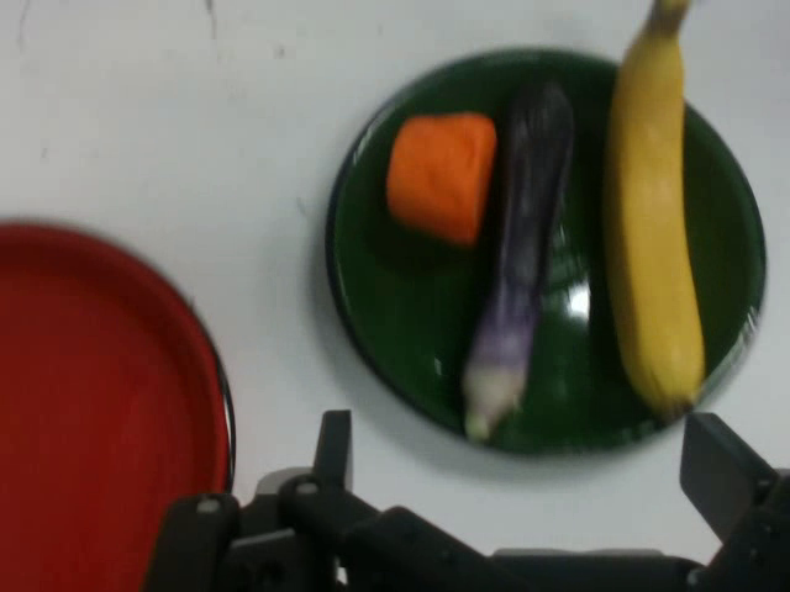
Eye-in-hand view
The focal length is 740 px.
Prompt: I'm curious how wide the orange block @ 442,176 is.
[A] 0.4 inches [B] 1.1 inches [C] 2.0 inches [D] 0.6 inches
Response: [C] 2.0 inches

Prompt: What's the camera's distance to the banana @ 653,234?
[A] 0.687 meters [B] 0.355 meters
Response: [B] 0.355 meters

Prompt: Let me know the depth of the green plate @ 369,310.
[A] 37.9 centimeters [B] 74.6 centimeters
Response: [A] 37.9 centimeters

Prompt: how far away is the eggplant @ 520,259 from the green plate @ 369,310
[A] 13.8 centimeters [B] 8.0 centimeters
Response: [B] 8.0 centimeters

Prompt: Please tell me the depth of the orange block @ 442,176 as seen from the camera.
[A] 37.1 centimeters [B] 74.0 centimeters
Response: [A] 37.1 centimeters

